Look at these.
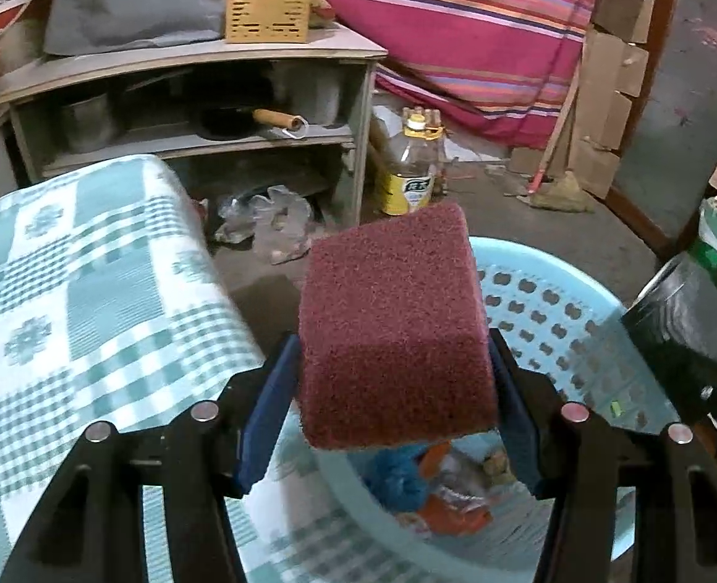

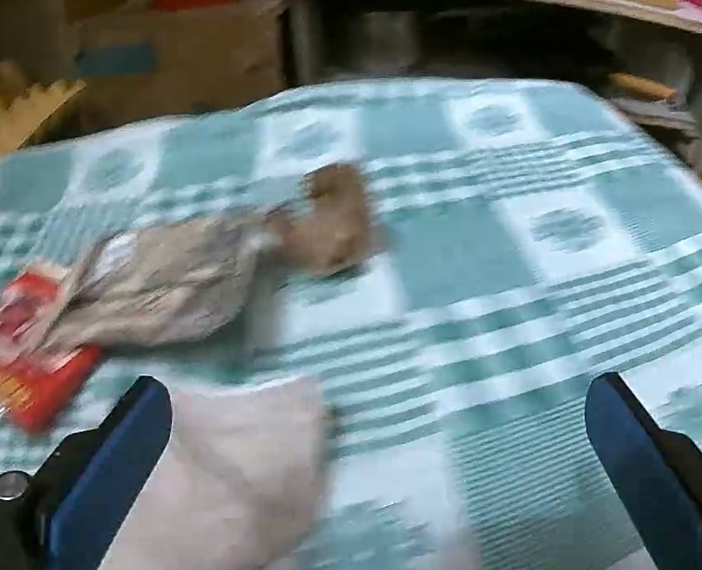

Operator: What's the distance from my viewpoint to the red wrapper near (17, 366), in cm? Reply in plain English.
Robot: From the lens, the red wrapper near (17, 366) is about 20.2 cm away.
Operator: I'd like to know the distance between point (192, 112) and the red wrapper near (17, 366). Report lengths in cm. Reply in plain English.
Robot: Measured point to point, point (192, 112) and the red wrapper near (17, 366) are 58.6 cm apart.
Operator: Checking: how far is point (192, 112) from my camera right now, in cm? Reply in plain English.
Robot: In this image, the depth of point (192, 112) is roughly 70.2 cm.
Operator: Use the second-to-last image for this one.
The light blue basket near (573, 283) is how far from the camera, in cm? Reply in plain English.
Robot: In camera coordinates, the light blue basket near (573, 283) has a depth of 27.6 cm.
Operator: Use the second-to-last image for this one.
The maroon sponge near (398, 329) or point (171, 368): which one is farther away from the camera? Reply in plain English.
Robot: Looking at the maroon sponge near (398, 329) and point (171, 368), the one further back is point (171, 368).
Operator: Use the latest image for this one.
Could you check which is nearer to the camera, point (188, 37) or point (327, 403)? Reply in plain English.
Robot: Between point (188, 37) and point (327, 403), the one closer to the camera is point (327, 403).
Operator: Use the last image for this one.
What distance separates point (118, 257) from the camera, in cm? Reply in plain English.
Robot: The camera's distance to point (118, 257) comes out to 26.1 cm.
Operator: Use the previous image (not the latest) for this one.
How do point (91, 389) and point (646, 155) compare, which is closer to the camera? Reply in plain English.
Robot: Between point (91, 389) and point (646, 155), the one closer to the camera is point (91, 389).
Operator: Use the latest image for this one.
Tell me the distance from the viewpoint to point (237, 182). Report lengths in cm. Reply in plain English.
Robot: Seen from the camera, point (237, 182) lies at a depth of 34.8 cm.
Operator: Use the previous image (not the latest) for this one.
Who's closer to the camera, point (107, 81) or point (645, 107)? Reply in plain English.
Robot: Of point (107, 81) and point (645, 107), the lower depth value goes to point (107, 81).
